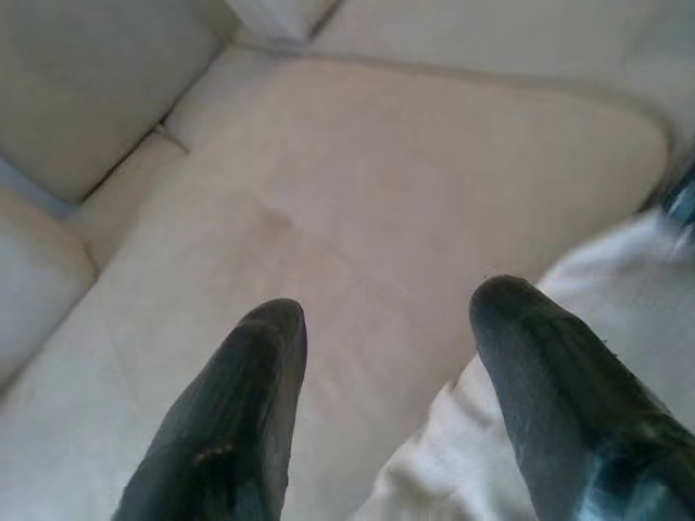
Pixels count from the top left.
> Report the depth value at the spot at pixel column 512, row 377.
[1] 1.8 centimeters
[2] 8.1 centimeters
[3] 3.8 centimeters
2
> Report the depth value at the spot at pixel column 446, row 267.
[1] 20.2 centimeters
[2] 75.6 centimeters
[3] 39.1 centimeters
3
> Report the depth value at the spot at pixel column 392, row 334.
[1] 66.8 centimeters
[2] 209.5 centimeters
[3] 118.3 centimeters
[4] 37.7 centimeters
4
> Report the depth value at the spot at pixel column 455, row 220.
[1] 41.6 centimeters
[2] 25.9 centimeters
1
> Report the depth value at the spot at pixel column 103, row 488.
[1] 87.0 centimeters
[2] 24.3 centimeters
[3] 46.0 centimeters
3
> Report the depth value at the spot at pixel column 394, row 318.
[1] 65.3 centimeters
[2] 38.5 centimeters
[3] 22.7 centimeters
2
